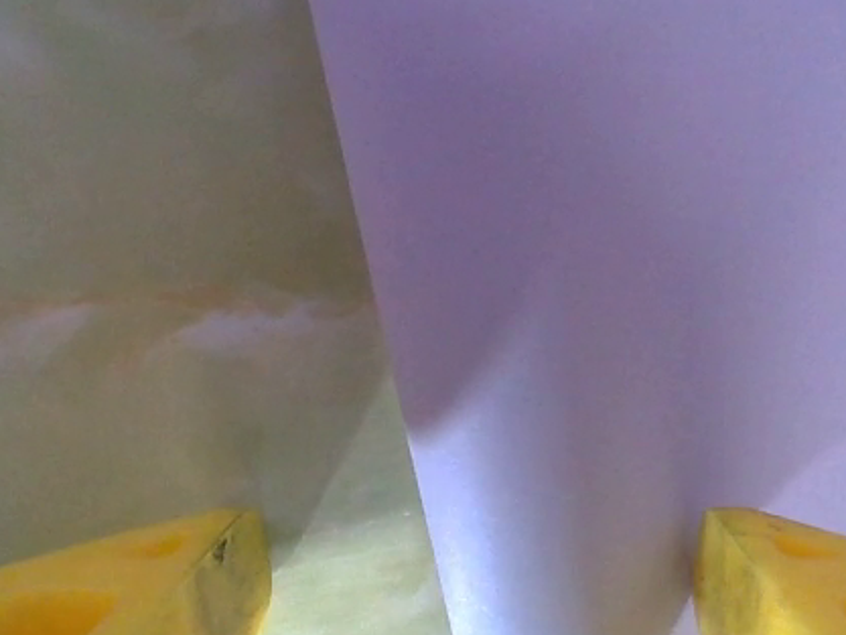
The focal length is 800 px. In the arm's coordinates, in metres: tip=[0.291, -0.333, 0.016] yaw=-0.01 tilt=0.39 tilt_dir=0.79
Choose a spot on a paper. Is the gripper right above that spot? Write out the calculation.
Paper: at (690, 126)
Going straight down, the gripper lands at: (475, 495)
Error right in the picture: about 0.025 m
Error up in the picture: about 0.043 m
Picture right, in the arm's axes = (cos(yaw), sin(yaw)) = (cos(-0.01), sin(-0.01)) = (1.000, -0.010)
Picture up, in the arm's axes = (-sin(yaw), cos(yaw)) = (0.010, 1.000)
Move = error right * picture right + error up * picture up = 0.025 * (1.000, -0.010) + 0.043 * (0.010, 1.000) = (0.025, 0.043) m
Goal = tip + move = (0.291, -0.333) + (0.025, 0.043) = (0.316, -0.290) m
Length of the move = sqrt(0.025^2 + 0.043^2) = 0.050 m
Lined up (within 0.02 m)? 0.050 >= 0.02, so no
